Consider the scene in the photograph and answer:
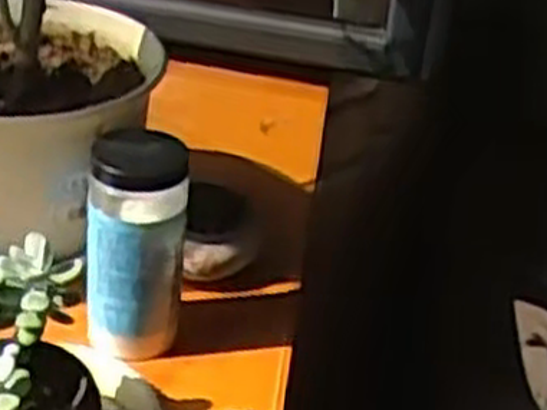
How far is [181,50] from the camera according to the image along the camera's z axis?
1.08m

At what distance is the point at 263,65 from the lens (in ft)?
3.56

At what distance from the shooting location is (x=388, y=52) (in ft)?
3.43

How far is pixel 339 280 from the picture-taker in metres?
1.37

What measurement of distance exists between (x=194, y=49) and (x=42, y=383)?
0.53 meters

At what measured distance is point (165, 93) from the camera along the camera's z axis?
3.379 feet

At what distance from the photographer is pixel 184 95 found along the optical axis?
1.03 m

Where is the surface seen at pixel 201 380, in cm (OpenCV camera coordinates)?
(-4.8, 11.7, 72.8)

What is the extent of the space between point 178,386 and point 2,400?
0.628ft

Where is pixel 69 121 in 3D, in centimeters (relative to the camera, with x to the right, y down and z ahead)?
(-13.3, -5.5, 71.6)

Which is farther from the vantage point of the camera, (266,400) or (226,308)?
(226,308)

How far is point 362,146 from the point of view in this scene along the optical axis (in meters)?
1.24

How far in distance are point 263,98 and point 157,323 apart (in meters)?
0.38

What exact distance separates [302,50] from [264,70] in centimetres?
4.8

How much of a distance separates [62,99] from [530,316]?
2.381 feet

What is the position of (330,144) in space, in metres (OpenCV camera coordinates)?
(0.065, -0.069, 1.237)

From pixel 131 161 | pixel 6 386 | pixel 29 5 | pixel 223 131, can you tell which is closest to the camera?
pixel 6 386

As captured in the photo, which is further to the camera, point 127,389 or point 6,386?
point 127,389

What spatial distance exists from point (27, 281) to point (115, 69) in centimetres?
29.2

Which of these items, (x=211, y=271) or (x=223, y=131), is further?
(x=223, y=131)

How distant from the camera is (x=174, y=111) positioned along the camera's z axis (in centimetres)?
100.4

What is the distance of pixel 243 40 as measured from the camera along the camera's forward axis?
1062mm

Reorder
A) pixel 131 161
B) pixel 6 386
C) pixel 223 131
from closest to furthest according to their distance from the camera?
pixel 6 386 → pixel 131 161 → pixel 223 131
